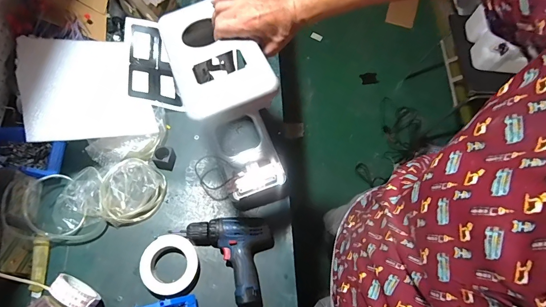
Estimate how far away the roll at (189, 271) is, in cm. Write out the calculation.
Edge pixels: (169, 233), (169, 297)
True size ≈ 14.0 cm
Size in the image = 297 - 233 = 64 px
Focal length ≈ 320 px
Depth = focal length × true size / size in the image = 320 × 14.0 / 64 = 70.0 cm
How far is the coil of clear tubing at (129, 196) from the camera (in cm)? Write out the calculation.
Edge pixels: (133, 158), (133, 224)
True size ≈ 15.7 cm
Size in the image = 224 - 158 = 66 px
Depth = focal length × true size / size in the image = 320 × 15.7 / 66 = 76.1 cm
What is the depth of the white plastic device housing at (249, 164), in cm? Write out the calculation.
Edge pixels: (235, 119), (263, 205)
True size ≈ 22.6 cm
Size in the image = √((263 - 235)² + (205 - 119)²) = 90 px
Depth = focal length × true size / size in the image = 320 × 22.6 / 90 = 80.4 cm
